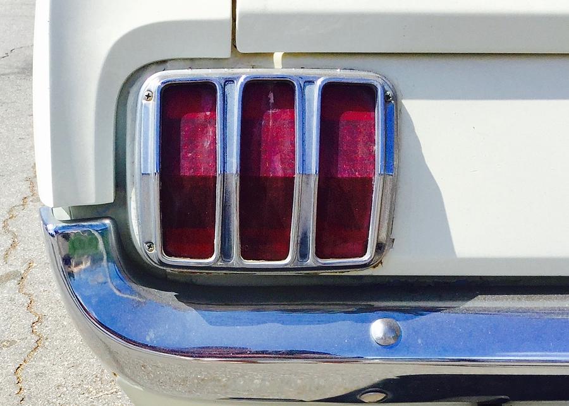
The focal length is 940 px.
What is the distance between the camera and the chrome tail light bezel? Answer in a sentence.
The camera is separated from the chrome tail light bezel by 28.6 in.
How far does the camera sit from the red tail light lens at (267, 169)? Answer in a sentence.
The red tail light lens at (267, 169) lies at roughly 29.1 in from the camera.
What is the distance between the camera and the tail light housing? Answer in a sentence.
From the viewpoint of this photo, the tail light housing is 29.1 in away.
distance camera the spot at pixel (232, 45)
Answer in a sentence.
The distance between the lens and the spot at pixel (232, 45) is 28.9 in.
